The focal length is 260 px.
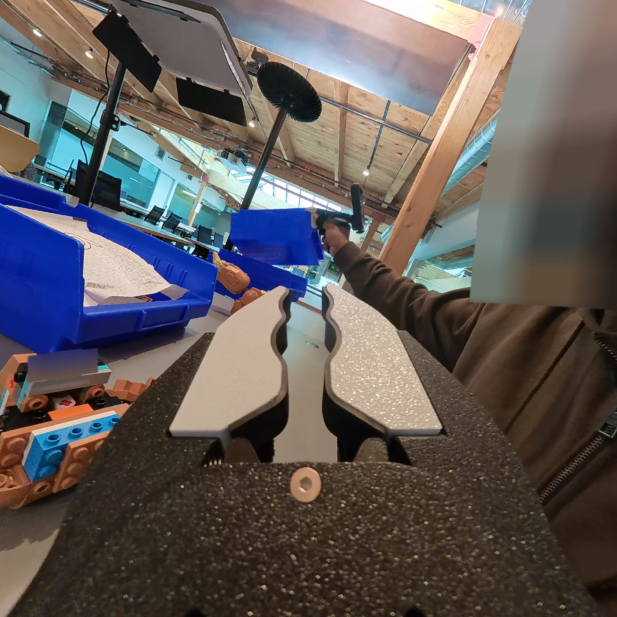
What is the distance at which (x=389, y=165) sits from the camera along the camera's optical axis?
4818mm

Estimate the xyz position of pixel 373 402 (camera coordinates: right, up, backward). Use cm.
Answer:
(1.7, -2.5, -7.0)

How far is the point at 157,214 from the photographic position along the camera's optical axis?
4.93 meters

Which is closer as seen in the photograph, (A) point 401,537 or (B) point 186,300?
(A) point 401,537

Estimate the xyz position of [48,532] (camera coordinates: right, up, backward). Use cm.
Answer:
(-11.3, -9.8, -11.4)

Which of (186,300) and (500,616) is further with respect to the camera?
(186,300)

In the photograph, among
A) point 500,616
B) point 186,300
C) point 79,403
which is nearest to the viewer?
point 500,616

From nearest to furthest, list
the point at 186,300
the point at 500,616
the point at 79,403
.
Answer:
the point at 500,616, the point at 79,403, the point at 186,300

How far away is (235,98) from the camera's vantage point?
0.74 m

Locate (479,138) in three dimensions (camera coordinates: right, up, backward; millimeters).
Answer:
(1491, 1476, -2268)

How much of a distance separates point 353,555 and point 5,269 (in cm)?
29.3

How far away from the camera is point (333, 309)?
107 millimetres

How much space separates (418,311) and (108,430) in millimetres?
590

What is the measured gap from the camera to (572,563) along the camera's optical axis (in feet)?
0.60

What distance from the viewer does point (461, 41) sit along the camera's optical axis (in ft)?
5.85

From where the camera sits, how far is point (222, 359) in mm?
83

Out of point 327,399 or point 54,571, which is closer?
point 54,571

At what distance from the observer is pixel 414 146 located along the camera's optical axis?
364.0cm

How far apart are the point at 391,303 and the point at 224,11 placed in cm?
291.8

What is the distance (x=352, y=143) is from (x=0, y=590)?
5534mm

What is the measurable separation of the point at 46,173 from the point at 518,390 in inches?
296.48

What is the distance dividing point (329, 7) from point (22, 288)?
9.038 ft

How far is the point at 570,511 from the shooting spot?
0.20m
